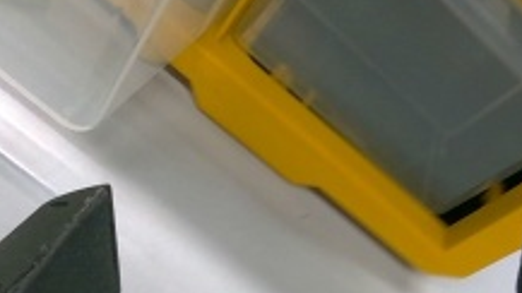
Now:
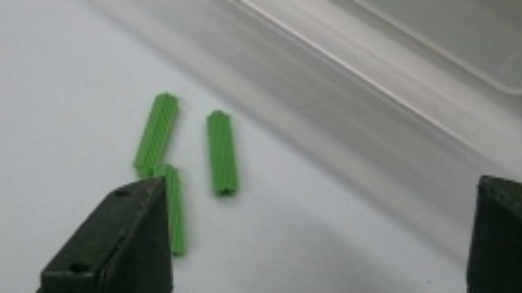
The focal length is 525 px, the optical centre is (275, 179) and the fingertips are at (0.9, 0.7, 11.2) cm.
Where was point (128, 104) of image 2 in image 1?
out of view
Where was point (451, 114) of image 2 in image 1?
[27, 149]
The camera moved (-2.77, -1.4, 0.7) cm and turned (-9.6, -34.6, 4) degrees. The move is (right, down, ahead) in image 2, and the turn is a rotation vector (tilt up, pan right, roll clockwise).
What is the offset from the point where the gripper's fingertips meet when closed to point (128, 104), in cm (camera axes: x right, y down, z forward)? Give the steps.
Match in image 1: out of view, so can't triangulate
Depth ≈ 15.3 cm
Right of the camera = (x − centre x) × depth / focal length = (128 − 275) × 15.3 / 525 = -4.3 cm
Down from the camera = (y − centre y) × depth / focal length = (104 − 179) × 15.3 / 525 = -2.2 cm
Offset = (right, down, depth) − fingertips = (-4.3, -2.2, 15.3) − (0.9, 0.7, 11.2) = (-5.2, -2.9, 4.1) cm
Between the fingers? no
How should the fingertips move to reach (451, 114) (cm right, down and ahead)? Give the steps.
Match in image 1: (27, 149)
Lens distortion: small
Corrected for the turn = (27, 149) rotated by (9.6, 34.6, -4) degrees = (356, 68)
Shift in x = 356 − 451 = -95 px
Pixels from centre = 356 − 275 = 81 px
Depth = (focal length × move right − pixels from centre × move ahead) / shift = (525 × (-2.77) − 81 × 0.7) / (-95) = (-1454.25 − 56.7) / (-95) = -1510.95 / (-95) = 15.9 cm
Right of the camera = (x − centre x) × depth / focal length = (451 − 275) × 15.9 / 525 = 5.3 cm
Down from the camera = (y − centre y) × depth / focal length = (114 − 179) × 15.9 / 525 = -2.0 cm
Offset = (right, down, depth) − fingertips = (5.3, -2.0, 15.9) − (0.9, 0.7, 11.2) = (4.4, -2.7, 4.7) cm
Between the fingers? no
